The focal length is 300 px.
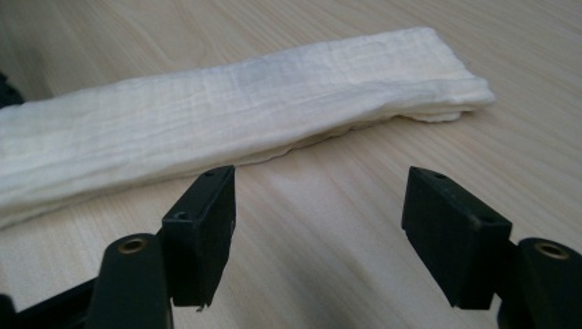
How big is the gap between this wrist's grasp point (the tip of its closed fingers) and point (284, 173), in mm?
48

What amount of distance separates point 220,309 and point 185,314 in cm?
1.5

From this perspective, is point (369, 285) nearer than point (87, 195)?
Yes

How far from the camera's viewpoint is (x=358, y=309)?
0.125m

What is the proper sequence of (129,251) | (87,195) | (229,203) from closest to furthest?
(129,251) → (229,203) → (87,195)

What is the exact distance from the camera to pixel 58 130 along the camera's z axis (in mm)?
163

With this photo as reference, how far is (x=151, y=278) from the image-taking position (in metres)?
0.054

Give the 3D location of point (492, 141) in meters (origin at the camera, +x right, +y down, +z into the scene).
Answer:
(0.116, -0.013, 0.170)

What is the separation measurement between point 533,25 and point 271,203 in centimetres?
24.5

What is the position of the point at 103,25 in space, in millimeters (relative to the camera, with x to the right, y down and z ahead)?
(-144, -107, 227)

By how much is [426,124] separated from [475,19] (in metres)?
0.121

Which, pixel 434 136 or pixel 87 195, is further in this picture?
pixel 434 136

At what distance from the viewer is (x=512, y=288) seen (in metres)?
0.063

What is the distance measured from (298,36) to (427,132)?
11.6cm

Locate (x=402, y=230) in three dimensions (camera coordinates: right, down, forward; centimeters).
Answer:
(5.4, 3.2, 14.3)

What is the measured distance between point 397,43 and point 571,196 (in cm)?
13.3

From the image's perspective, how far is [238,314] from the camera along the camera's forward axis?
12.4cm

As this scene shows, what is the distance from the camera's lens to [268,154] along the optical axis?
16.5 cm

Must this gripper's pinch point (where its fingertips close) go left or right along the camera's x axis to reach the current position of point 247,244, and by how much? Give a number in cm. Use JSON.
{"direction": "left", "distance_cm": 2.9}

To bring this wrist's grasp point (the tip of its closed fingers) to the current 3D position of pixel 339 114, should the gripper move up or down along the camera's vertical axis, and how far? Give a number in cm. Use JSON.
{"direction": "up", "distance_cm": 3.5}

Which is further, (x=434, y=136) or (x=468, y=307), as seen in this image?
(x=434, y=136)

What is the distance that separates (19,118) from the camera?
0.161 meters

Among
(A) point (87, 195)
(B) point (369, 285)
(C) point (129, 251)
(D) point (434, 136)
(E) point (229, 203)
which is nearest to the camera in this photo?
(C) point (129, 251)

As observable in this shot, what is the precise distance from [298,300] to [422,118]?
124 millimetres

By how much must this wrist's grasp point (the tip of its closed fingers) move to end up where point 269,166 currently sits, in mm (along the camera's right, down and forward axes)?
(-20, -5, 49)

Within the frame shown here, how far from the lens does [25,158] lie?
0.154 metres

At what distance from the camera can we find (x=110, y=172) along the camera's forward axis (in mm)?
159
